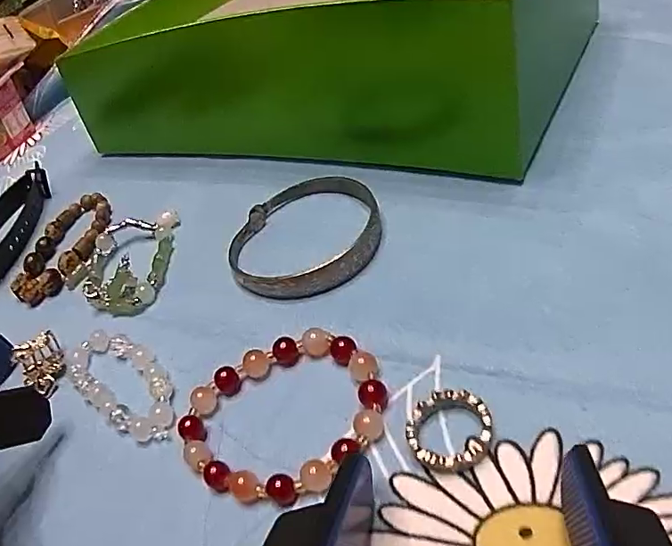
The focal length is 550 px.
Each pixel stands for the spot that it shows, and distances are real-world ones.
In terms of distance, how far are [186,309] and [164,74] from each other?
0.125m

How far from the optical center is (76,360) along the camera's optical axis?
0.196 m

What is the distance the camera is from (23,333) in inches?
8.78

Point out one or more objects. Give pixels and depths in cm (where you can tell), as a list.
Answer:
- silver bangle (310, 252)
- red bead bracelet (283, 421)
- silver ring (450, 430)
- clear bead bracelet (123, 390)
- green box (337, 91): 20.9 cm

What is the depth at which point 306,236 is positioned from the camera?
0.208 m

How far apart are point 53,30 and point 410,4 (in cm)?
52.1

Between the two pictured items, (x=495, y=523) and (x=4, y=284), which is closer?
(x=495, y=523)

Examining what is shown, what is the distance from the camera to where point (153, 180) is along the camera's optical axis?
28.1 centimetres

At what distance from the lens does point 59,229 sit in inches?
10.61

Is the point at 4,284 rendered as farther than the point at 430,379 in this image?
Yes

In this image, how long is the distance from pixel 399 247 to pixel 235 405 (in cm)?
7.7

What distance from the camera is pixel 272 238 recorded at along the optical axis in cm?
21.2

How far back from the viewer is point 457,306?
6.44 inches

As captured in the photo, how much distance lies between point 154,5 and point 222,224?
21.7 cm

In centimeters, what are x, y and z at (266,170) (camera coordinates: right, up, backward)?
(-3.3, 4.7, -25.2)

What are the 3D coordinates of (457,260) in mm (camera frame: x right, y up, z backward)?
(40, 4, -177)

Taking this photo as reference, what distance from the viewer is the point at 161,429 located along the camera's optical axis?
0.523 ft

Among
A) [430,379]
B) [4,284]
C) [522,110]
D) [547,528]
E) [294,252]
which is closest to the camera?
[547,528]
